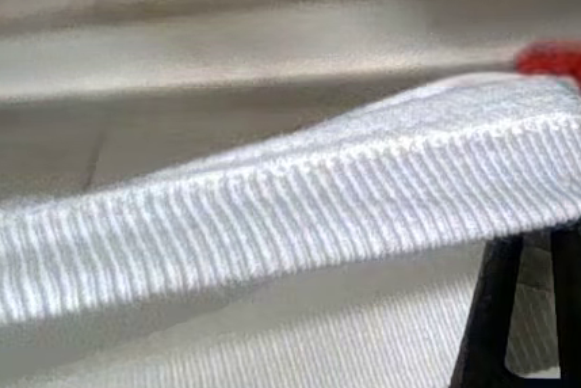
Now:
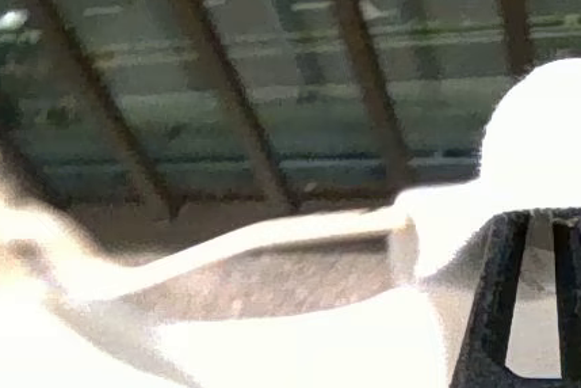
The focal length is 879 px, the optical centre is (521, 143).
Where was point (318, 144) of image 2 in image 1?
out of view
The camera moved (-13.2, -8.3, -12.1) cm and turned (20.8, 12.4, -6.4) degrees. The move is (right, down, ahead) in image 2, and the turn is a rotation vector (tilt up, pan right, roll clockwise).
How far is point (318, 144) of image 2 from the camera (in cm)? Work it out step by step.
Match in image 1: out of view, so can't triangulate
Depth by eye ≈ 85.6 cm
